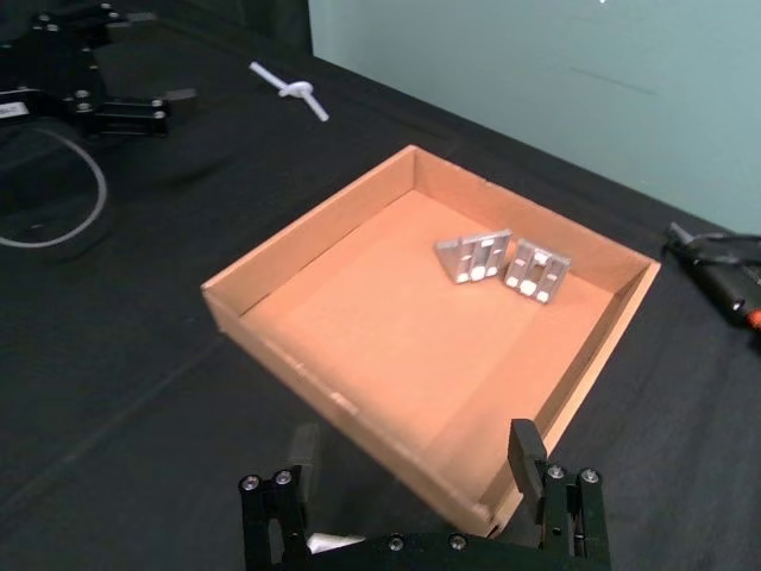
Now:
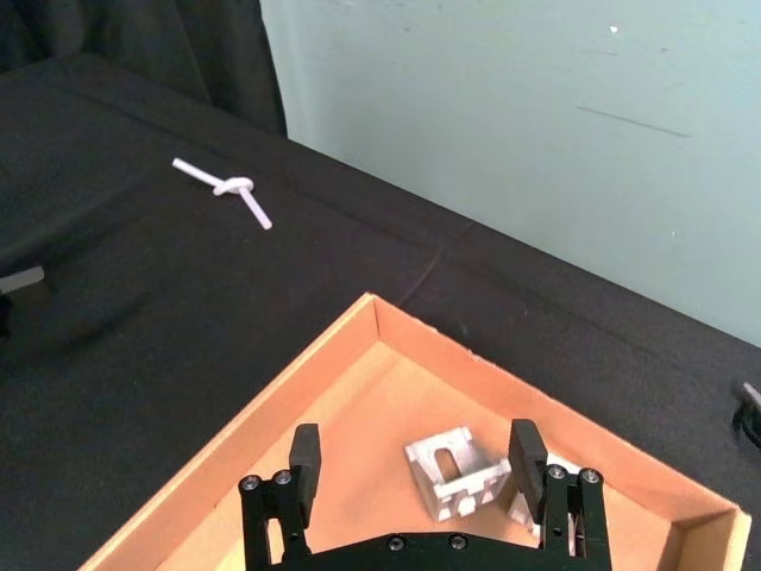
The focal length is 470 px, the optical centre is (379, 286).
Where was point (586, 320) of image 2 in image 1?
[565, 188]
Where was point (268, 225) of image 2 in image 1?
[325, 117]
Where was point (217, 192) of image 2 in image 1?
[281, 93]
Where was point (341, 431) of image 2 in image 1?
[388, 236]
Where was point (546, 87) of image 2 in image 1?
[543, 50]
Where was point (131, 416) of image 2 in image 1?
[231, 222]
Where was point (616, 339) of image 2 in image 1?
[585, 200]
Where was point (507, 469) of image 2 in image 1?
[508, 233]
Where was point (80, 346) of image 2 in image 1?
[186, 181]
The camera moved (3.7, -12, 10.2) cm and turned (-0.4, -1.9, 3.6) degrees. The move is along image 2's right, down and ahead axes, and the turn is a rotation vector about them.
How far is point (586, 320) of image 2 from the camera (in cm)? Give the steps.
Same point in image 1: (565, 188)
Lens distortion: small
With the camera's turn undone = (565, 188) rotated by (0.4, 1.9, -3.6) degrees = (577, 171)
Disparity in y = 171 − 320 = -149 px
Pixels from centre = 171 − 286 = -115 px
Depth = (focal length × move down − pixels from centre × move ahead) ÷ disparity = (470 × (-12) − (-115) × 10.2) ÷ (-149) = (-5640 − (-1173)) ÷ (-149) = -4467 ÷ (-149) = 30.0 cm
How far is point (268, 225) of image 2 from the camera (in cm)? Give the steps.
Same point in image 1: (325, 117)
Lens distortion: small
With the camera's turn undone = (325, 117) rotated by (0.4, 1.9, -3.6) degrees = (330, 117)
Disparity in y = 117 − 225 = -108 px
Pixels from centre = 117 − 286 = -169 px
Depth = (focal length × move down − pixels from centre × move ahead) ÷ disparity = (470 × (-12) − (-169) × 10.2) ÷ (-108) = (-5640 − (-1723.8)) ÷ (-108) = -3916.2 ÷ (-108) = 36.3 cm
